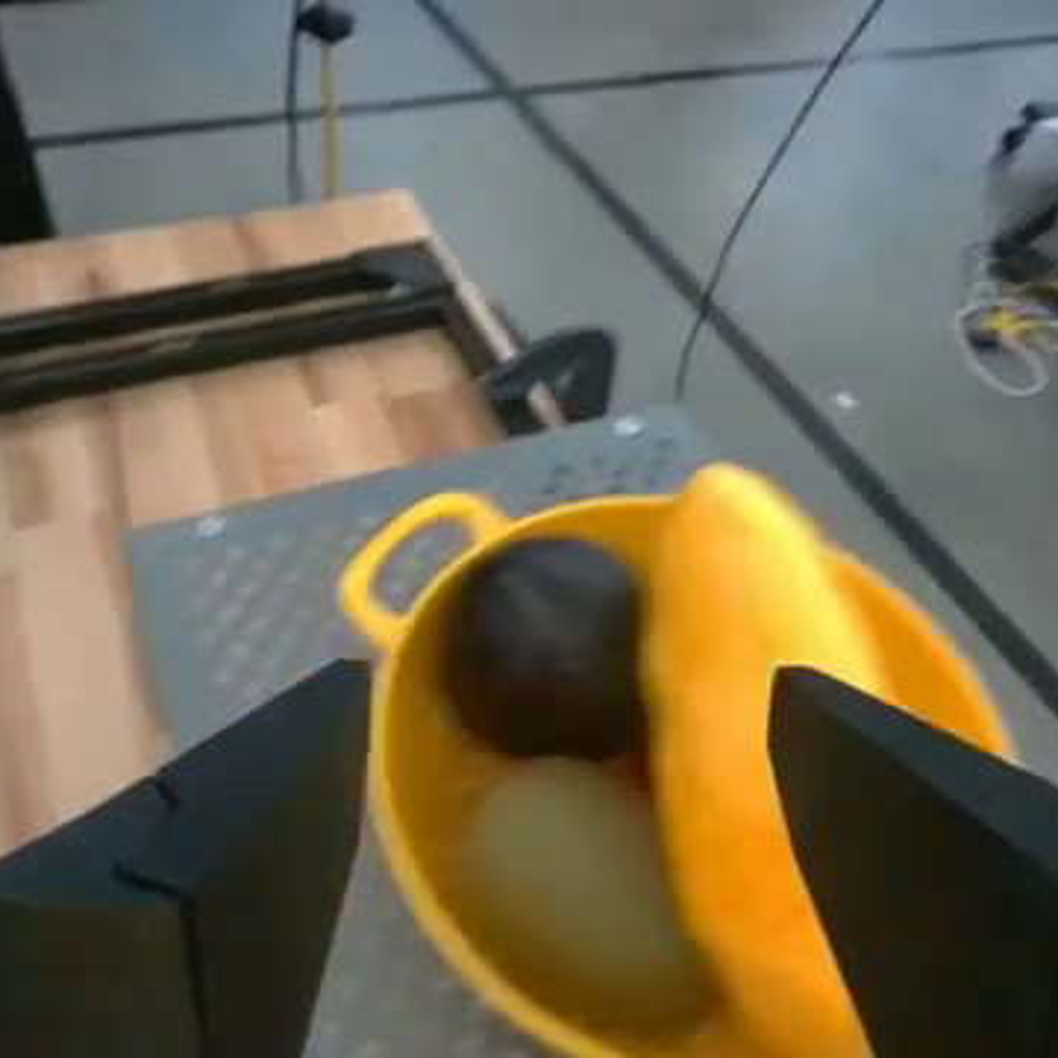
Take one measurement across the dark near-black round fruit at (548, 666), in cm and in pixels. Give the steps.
True size ~ 5.4 cm
Edge pixels: (548, 536), (548, 753)
Size in the image = 753 - 536 = 217 px
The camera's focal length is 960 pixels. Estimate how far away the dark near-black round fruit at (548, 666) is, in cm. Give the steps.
Distance from the camera = focal length * true size / size in the image = 960 * 5.4 / 217 = 23.9 cm
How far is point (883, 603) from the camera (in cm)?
25.9
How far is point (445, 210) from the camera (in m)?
2.43
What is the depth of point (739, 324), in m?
2.21
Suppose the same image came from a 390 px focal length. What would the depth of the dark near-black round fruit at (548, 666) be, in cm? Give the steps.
Distance from the camera = focal length * true size / size in the image = 390 * 5.4 / 217 = 9.7 cm
